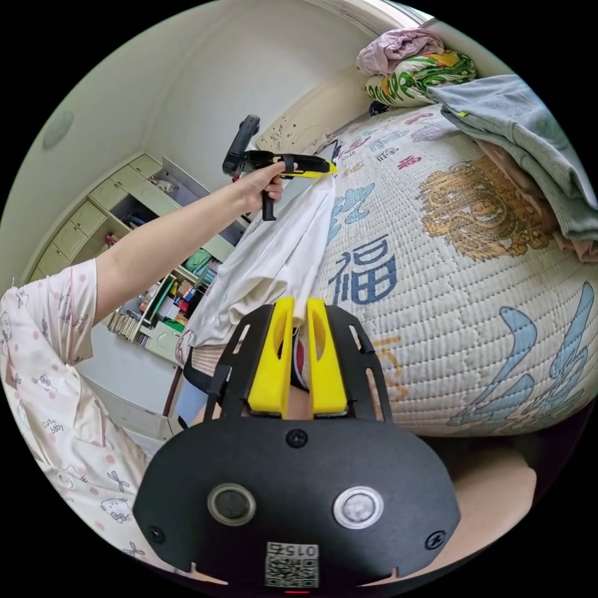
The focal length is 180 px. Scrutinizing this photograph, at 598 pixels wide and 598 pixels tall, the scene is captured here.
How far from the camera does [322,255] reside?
365mm

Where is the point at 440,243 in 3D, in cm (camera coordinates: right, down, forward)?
(19.1, -8.6, 18.7)

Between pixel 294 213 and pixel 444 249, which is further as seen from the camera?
pixel 294 213

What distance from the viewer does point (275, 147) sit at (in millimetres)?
2654

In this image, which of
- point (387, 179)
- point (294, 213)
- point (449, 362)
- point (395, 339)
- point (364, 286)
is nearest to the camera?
point (449, 362)

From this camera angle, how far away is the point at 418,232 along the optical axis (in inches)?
8.95

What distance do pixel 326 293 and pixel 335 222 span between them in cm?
23.4

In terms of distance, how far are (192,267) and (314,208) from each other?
4409mm

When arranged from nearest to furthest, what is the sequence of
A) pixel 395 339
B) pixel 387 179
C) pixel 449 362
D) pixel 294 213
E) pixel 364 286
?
pixel 449 362 → pixel 395 339 → pixel 364 286 → pixel 387 179 → pixel 294 213

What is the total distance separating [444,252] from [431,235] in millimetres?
44

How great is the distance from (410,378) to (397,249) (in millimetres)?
191

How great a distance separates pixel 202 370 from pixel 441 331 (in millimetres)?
705

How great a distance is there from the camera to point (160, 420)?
119.34 inches

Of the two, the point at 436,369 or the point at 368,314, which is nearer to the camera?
the point at 436,369

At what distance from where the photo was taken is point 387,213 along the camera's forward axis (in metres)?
0.30

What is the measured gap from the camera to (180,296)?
3829 millimetres

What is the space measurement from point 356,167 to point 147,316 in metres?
4.46

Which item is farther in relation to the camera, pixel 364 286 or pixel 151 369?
pixel 151 369

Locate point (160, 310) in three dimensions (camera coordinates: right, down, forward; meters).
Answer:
(-3.316, 0.100, 3.432)

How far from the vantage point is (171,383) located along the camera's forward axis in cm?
378.2

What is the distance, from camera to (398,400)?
0.517ft

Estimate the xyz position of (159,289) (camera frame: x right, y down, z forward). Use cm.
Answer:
(-315.0, -37.8, 320.8)

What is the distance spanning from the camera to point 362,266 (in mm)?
285
